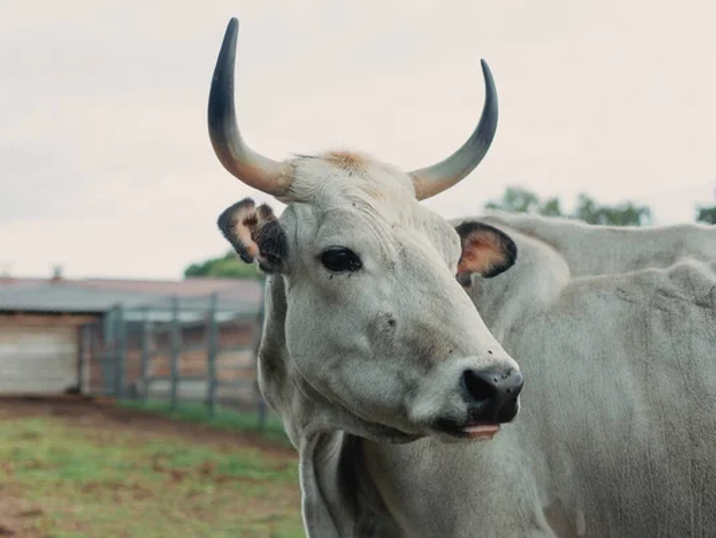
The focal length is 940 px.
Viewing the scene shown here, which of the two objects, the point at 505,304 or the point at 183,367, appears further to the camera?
the point at 183,367

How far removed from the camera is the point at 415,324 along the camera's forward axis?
3.30 meters

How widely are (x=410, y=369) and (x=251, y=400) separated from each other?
15412 millimetres

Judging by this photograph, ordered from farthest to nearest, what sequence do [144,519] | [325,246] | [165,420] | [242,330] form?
[242,330]
[165,420]
[144,519]
[325,246]

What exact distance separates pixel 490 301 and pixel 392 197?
0.79 m

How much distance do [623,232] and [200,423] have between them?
15792mm

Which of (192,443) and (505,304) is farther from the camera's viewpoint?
(192,443)

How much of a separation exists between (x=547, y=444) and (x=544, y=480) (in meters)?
0.15

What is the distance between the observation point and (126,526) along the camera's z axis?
883cm

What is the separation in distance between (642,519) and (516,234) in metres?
1.43

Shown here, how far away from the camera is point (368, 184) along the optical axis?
12.3ft

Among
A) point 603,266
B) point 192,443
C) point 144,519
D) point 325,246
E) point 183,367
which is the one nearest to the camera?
point 325,246

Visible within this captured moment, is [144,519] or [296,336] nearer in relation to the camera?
[296,336]

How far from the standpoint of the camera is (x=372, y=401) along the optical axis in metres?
3.42

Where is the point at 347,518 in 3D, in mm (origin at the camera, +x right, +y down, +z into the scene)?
(-46, 1068, 4047)

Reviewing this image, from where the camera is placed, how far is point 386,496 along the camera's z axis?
3.93 metres

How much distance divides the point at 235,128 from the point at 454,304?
1158 mm

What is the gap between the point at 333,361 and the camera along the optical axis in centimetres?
353

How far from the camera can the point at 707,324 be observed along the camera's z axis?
12.8ft

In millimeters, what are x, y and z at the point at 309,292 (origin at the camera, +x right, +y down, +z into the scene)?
(-186, 91, 3633)

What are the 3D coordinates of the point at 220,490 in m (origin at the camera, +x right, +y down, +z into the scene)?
(-1.58, 2.56, 10.90)

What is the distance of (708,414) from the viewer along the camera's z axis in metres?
3.70

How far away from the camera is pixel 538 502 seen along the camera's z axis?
145 inches
